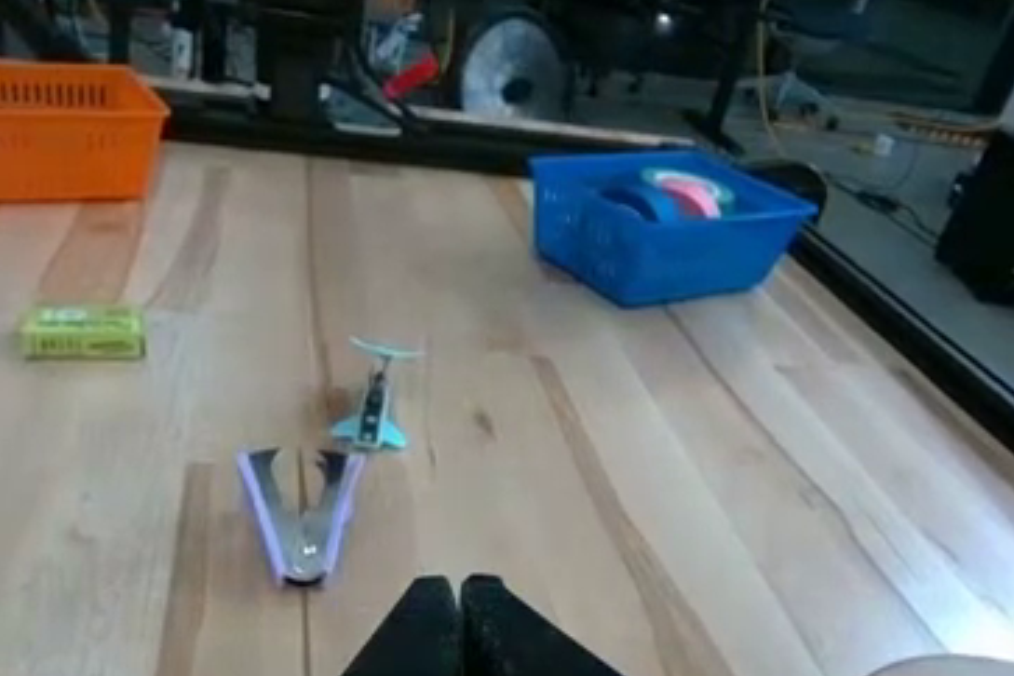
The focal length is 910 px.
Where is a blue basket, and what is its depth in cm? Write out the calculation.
Location: (652, 263)
Edge pixels: (534, 234), (802, 220)
Apparent span = sqrt((802 - 534)**2 + (234 - 220)**2) = 268 px
Actual span ~ 15.8 cm
Depth = focal length * actual span / apparent span = 910 * 15.8 / 268 = 53.6 cm
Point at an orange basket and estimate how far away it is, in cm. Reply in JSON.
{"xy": [23, 129], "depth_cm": 51.3}
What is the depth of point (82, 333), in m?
0.400
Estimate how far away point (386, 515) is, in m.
0.343
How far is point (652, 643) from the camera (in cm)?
30.5
